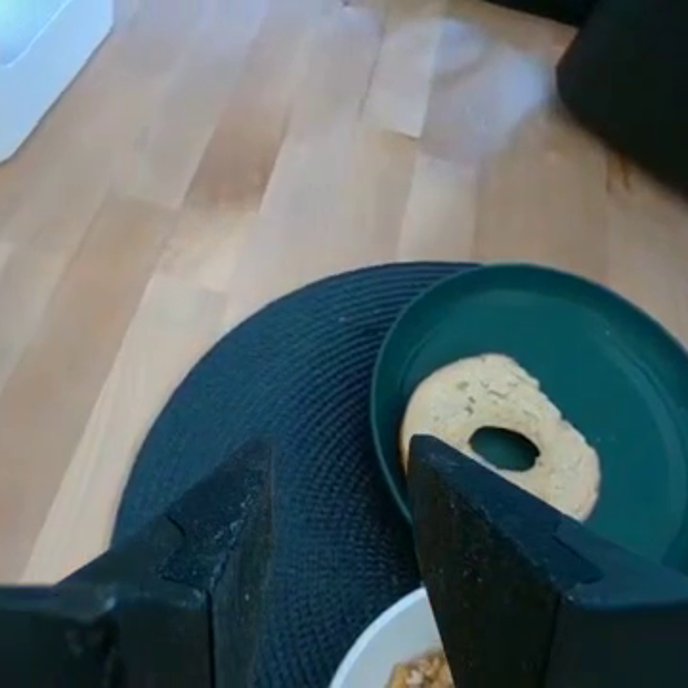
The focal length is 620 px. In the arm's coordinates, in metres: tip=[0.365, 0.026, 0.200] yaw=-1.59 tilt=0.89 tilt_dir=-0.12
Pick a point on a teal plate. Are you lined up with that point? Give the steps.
Teal plate: at (648, 373)
Where the gripper would land, going straight down: (247, 615)
Error right in the image ≈ 0.225 m
Error up in the image ≈ 0.129 m
Image right, in the arm's axes = (cos(yaw), sin(yaw)) = (cos(-1.59), sin(-1.59)) = (-0.019, -1.000)
Image up, in the arm's axes = (-sin(yaw), cos(yaw)) = (1.000, -0.019)
Move = error right * image right + error up * image up = 0.225 * (-0.019, -1.000) + 0.129 * (1.000, -0.019) = (0.125, -0.227) m
New position = tip + move = (0.365, 0.026) + (0.125, -0.227) = (0.490, -0.201) m
Distance to move = sqrt(0.125^2 + (-0.227)^2) = 0.259 m
Lined up (within 0.02 m)? 0.259 >= 0.02, so no
